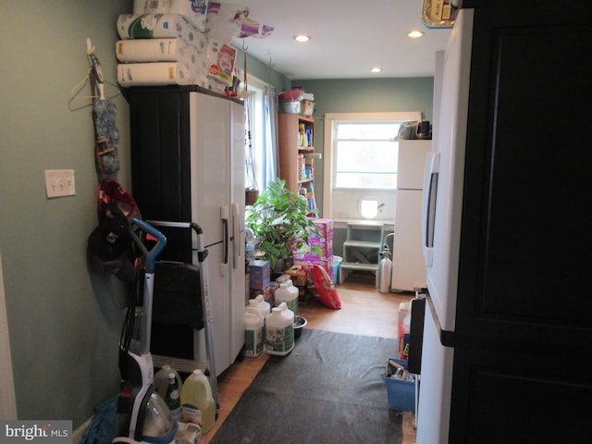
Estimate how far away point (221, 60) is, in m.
2.533
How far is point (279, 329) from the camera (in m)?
3.025
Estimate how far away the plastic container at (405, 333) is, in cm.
260.7
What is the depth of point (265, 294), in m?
3.422
